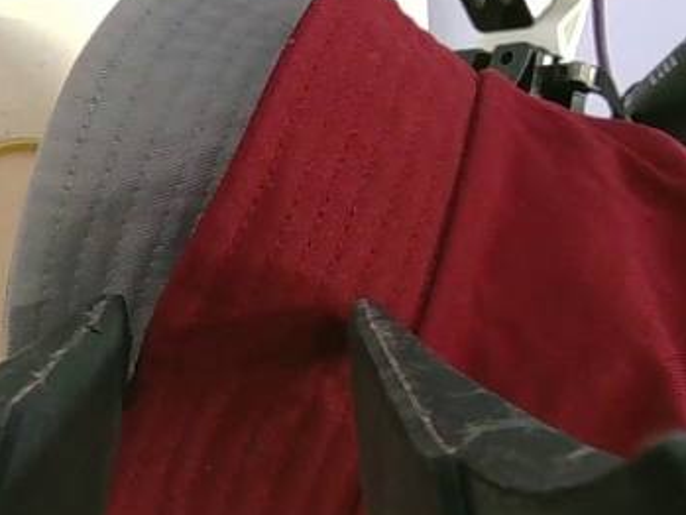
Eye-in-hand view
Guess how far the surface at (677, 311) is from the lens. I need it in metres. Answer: I'd estimate 0.181m.
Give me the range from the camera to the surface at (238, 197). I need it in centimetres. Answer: About 14.3cm.
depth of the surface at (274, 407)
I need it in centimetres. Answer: The camera is 14.9cm from the surface at (274, 407).
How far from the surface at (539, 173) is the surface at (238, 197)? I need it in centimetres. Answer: Around 7.8cm, point to point.
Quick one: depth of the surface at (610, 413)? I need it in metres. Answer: 0.164m or so.
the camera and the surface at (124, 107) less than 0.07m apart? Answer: Nope
